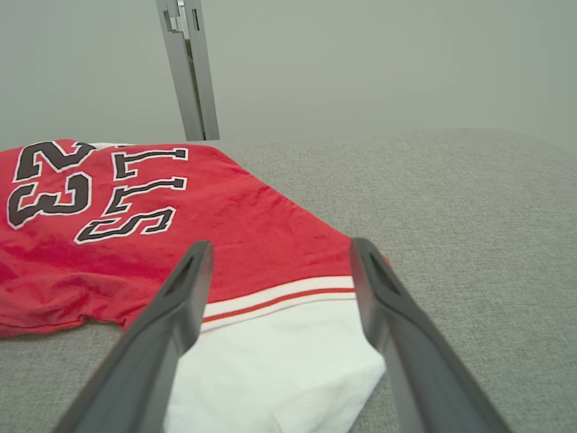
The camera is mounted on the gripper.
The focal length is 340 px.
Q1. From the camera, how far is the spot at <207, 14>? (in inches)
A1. about 24.9 inches

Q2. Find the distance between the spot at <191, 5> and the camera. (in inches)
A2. about 24.4 inches

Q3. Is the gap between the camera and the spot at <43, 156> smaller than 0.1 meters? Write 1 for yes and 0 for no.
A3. 0

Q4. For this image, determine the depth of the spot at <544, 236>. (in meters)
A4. about 0.277 meters

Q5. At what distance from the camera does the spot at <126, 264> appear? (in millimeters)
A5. about 224 millimeters

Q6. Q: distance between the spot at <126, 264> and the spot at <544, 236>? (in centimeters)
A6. about 31.6 centimeters

